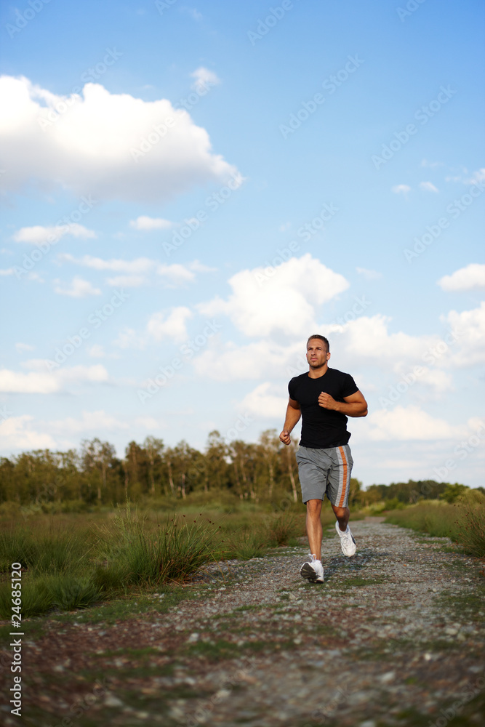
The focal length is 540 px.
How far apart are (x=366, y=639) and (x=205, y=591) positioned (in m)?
2.68

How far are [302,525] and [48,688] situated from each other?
11.2m

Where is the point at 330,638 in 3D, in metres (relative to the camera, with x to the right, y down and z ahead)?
(0.59, 1.85, 3.66)

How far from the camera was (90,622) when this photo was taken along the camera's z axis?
14.9 ft

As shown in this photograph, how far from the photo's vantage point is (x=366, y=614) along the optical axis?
4.30 m

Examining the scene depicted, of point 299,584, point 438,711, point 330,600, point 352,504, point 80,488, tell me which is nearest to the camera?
point 438,711

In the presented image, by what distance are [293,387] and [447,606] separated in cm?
300

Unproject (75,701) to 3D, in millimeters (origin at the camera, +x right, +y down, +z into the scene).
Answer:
(-869, 1755, 2830)

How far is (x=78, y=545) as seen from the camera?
7773 millimetres

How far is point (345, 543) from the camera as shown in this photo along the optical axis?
707 cm

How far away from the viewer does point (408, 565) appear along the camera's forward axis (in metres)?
7.41

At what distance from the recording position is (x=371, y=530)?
680 inches

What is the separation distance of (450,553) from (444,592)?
12.6ft

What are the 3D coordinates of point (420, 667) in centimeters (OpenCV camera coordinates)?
(98, 167, 298)

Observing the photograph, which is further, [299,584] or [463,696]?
[299,584]

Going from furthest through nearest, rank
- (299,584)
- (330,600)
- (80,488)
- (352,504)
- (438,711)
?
1. (352,504)
2. (80,488)
3. (299,584)
4. (330,600)
5. (438,711)

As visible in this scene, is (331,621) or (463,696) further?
(331,621)

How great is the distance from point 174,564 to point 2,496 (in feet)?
127

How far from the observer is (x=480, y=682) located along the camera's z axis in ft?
8.71

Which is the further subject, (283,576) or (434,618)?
(283,576)

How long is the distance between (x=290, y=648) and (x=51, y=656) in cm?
156

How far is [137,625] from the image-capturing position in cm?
435

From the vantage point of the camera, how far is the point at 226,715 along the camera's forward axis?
259cm
